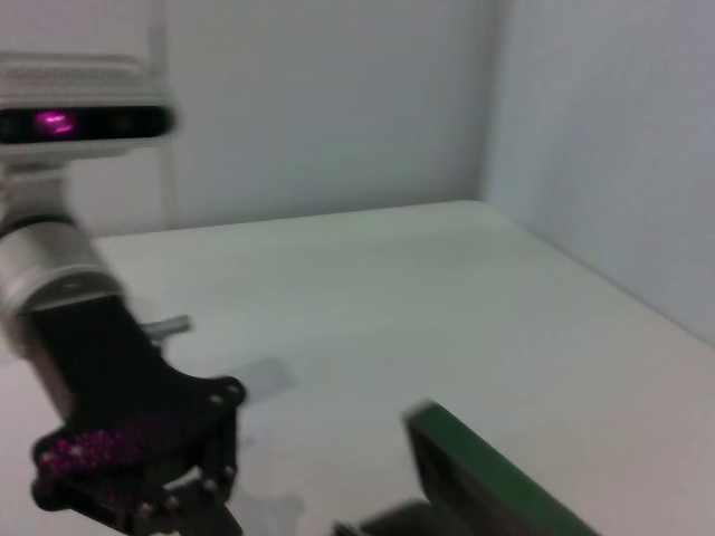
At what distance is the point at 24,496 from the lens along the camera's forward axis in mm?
381

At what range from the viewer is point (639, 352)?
1.708 feet

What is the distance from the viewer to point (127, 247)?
27.36 inches

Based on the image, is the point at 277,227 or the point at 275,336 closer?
the point at 275,336

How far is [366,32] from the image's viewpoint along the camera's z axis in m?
0.73

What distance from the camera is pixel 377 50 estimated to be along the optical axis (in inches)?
29.49

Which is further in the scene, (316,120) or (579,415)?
(316,120)

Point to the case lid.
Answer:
(480, 475)

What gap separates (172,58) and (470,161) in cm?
37.8

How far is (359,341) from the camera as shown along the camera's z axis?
20.95 inches

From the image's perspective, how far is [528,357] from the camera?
0.51m

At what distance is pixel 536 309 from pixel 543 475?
213 mm

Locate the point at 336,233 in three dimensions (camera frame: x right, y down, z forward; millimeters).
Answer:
(-31, -40, 742)

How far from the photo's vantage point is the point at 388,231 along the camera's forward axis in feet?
2.45

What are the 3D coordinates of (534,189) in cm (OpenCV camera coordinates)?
(18.1, -8.6, 72.4)

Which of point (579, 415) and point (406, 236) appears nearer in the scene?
point (579, 415)

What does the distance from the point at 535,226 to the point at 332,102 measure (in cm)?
26.2

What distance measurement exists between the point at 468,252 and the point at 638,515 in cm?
36.6
